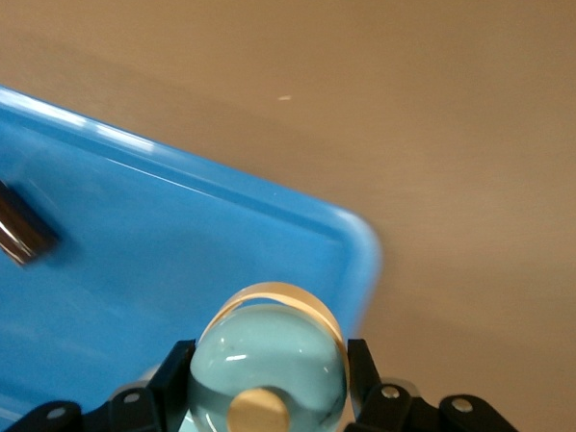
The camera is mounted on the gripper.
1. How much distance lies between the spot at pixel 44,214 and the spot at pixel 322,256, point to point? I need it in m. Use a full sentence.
The Euclidean distance from the spot at pixel 44,214 to the spot at pixel 322,256 measures 0.209 meters.
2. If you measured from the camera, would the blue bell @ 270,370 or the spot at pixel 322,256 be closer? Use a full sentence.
Comparing how far the blue bell @ 270,370 and the spot at pixel 322,256 are from the camera, the nearer is the blue bell @ 270,370.
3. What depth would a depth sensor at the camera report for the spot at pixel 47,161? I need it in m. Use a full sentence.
The camera sees the spot at pixel 47,161 at a depth of 0.275 meters.
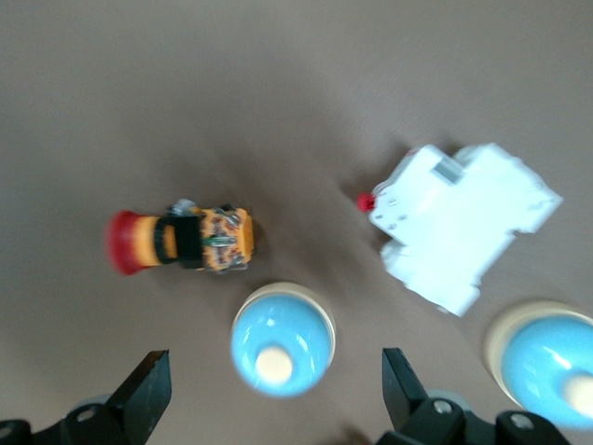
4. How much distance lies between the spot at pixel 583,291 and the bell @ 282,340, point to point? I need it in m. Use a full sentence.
The Euclidean distance from the spot at pixel 583,291 to the bell @ 282,340 measures 0.174 meters.
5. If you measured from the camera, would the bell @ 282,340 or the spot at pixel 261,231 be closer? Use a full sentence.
Comparing how far the bell @ 282,340 and the spot at pixel 261,231 are from the camera, the nearer is the bell @ 282,340.
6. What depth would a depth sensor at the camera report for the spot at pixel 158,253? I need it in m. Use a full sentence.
The camera sees the spot at pixel 158,253 at a depth of 0.200 meters.
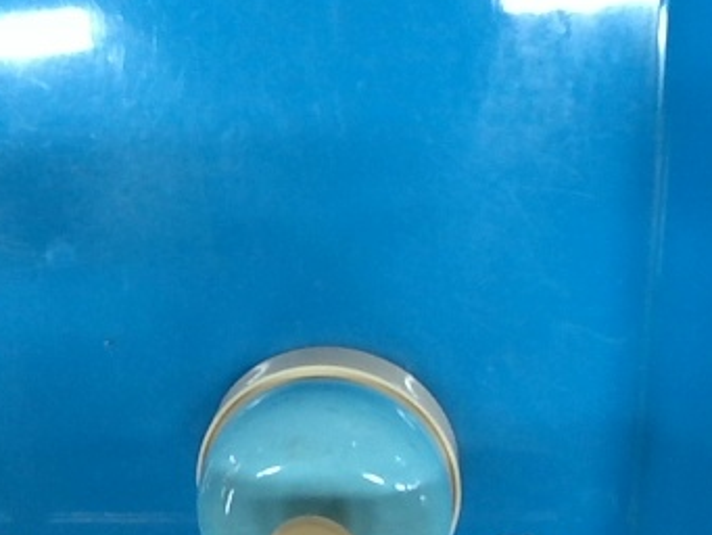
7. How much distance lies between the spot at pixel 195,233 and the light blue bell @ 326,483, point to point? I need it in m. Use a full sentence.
The Euclidean distance from the spot at pixel 195,233 to the light blue bell @ 326,483 measures 0.068 meters.
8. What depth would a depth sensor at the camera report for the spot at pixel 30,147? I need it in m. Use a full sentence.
The camera sees the spot at pixel 30,147 at a depth of 0.192 meters.
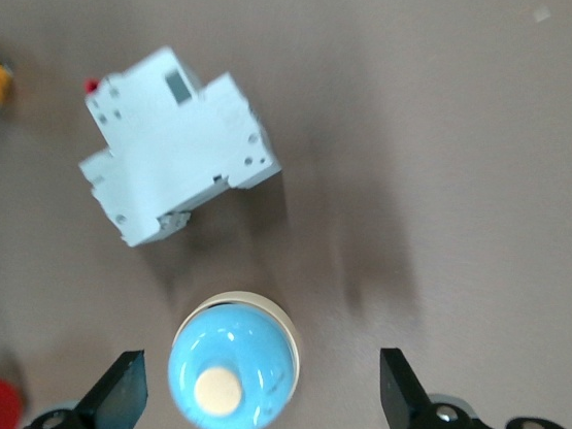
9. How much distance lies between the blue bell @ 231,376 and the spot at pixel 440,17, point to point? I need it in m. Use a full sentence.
The Euclidean distance from the blue bell @ 231,376 to the spot at pixel 440,17 measures 0.190 meters.
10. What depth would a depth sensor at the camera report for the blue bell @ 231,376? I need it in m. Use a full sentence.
The camera sees the blue bell @ 231,376 at a depth of 0.166 meters.
